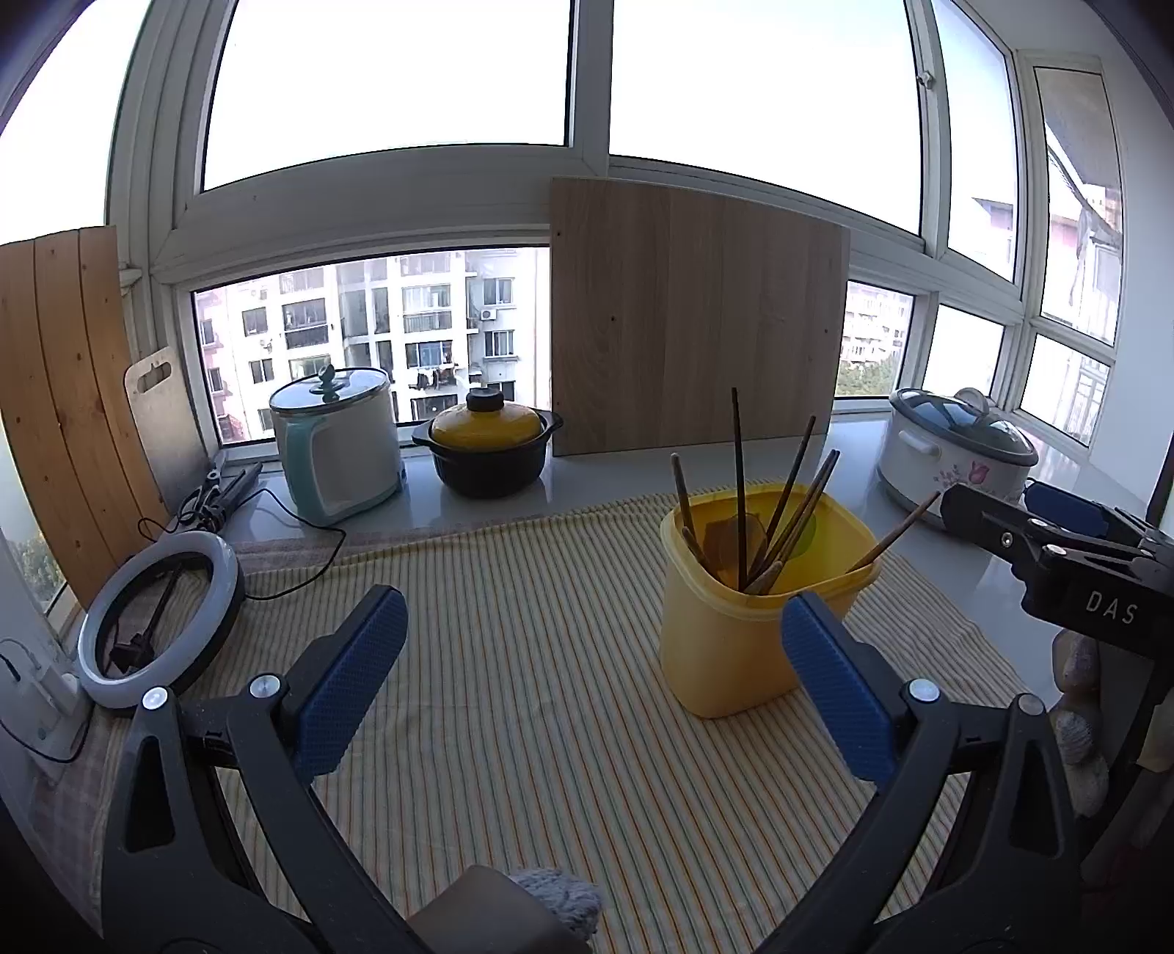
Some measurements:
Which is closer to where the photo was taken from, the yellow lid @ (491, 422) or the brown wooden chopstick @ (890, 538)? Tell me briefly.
Should be the brown wooden chopstick.

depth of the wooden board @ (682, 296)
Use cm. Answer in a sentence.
Its depth is about 62.8 cm.

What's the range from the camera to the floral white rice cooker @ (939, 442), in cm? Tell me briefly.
About 46.1 cm from the camera.

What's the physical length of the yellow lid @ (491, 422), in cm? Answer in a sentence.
That's around 13.8 cm.

